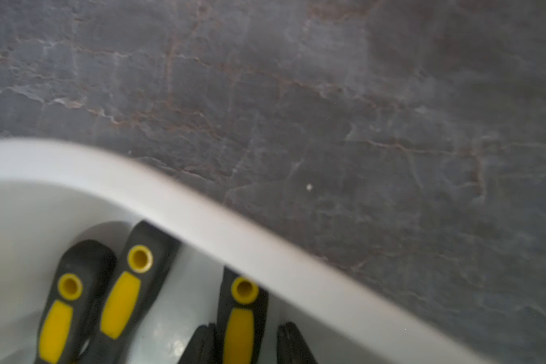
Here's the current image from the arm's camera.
Which way should the end effector shift to line up with the black-and-yellow-handled file @ (x=86, y=263), left or right?
=> left
In the gripper frame, how far must I translate up or down so I'm aligned with the black-and-yellow-handled file @ (x=86, y=263)? A rough figure will do.
=> 26 millimetres up
how far do I still have to push forward to be even with the black-and-yellow-handled file @ (x=86, y=263)
A rough figure will do.
=> about 5 millimetres
